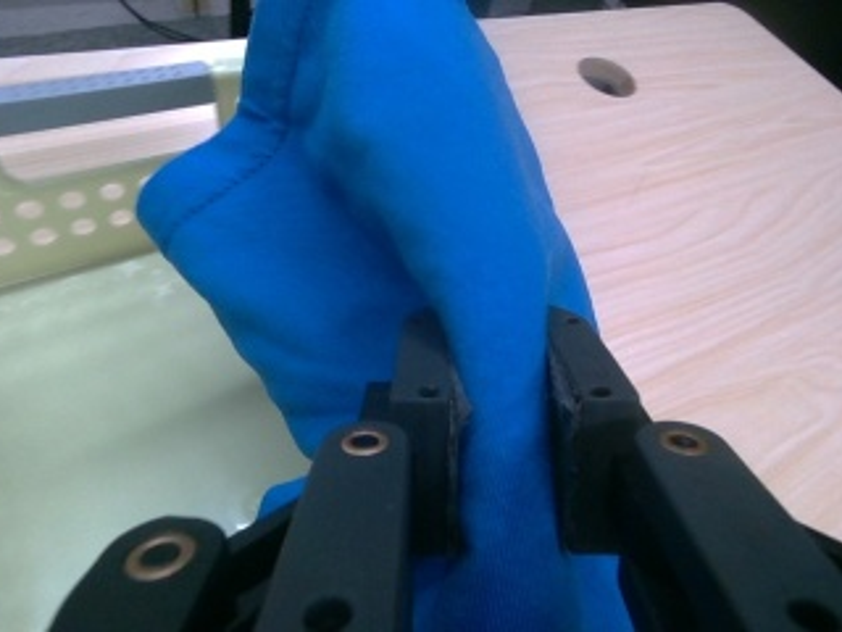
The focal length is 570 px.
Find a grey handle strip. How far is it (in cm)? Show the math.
Position in the image: (38, 106)
Edge pixels: (92, 77), (97, 119)
Size in the image = √((97 − 92)² + (119 − 77)²) = 42 px
Actual size ≈ 1.4 cm
Distance from the camera = focal length × actual size ÷ size in the image = 570 × 1.4 ÷ 42 = 19.0 cm
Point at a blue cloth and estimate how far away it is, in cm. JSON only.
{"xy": [303, 211], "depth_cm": 12.8}
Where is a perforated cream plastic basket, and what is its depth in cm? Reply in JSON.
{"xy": [80, 420], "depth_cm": 21.8}
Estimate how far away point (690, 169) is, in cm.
40.6
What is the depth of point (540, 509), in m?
0.09
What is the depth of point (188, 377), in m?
0.24
